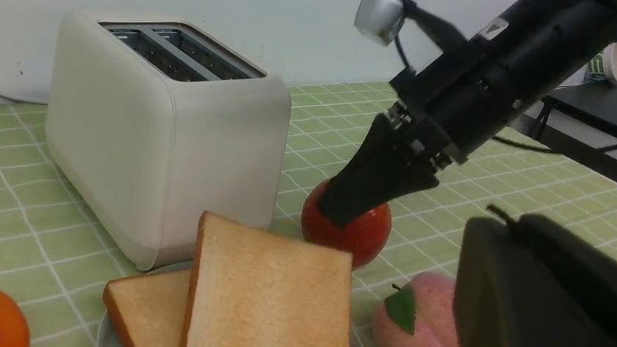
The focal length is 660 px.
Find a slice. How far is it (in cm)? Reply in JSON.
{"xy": [271, 281], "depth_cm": 44.3}
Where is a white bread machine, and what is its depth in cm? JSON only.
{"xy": [167, 113], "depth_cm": 46.8}
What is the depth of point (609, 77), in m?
1.503
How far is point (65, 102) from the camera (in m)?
0.594
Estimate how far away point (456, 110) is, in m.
0.399
